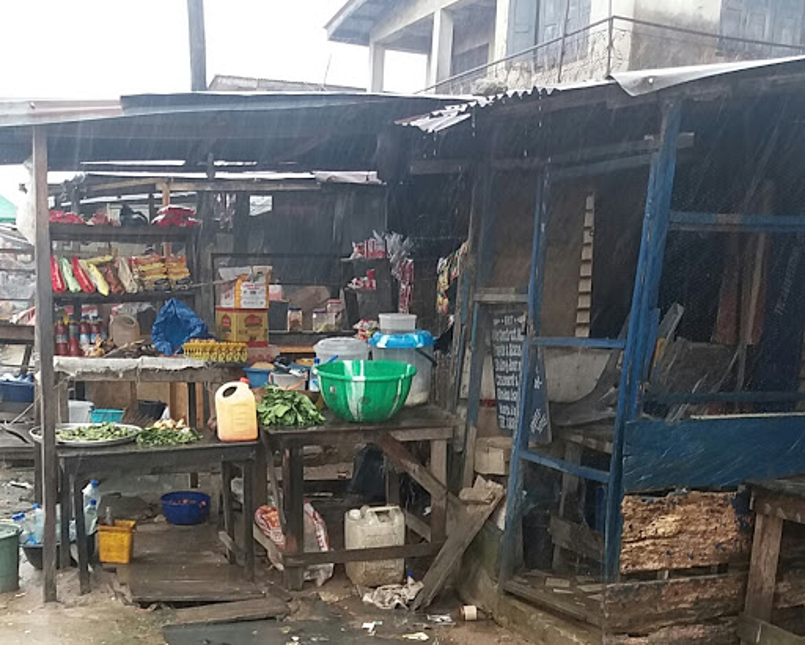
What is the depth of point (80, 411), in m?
7.879
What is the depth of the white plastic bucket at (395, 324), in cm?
630.9
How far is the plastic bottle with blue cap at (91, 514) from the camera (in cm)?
612.3
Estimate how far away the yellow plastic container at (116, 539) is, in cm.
561.3
